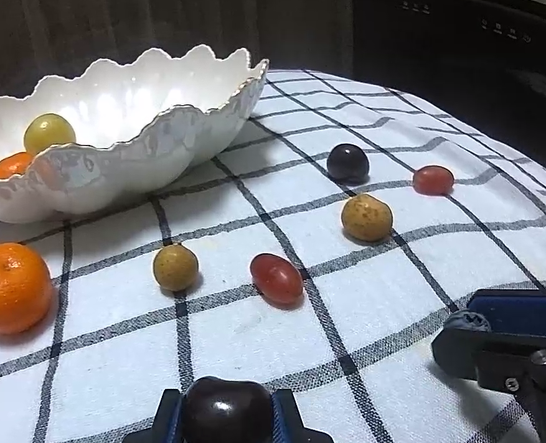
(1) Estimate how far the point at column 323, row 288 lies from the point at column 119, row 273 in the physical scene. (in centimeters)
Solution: about 10.5 cm
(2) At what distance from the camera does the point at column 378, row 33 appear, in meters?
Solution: about 0.742 m
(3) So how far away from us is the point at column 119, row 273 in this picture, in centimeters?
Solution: about 18.8 cm
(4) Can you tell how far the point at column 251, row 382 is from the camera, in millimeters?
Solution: about 108 mm
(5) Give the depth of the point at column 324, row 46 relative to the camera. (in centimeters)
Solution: about 85.1 cm
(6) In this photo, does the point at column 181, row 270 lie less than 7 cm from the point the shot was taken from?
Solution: no
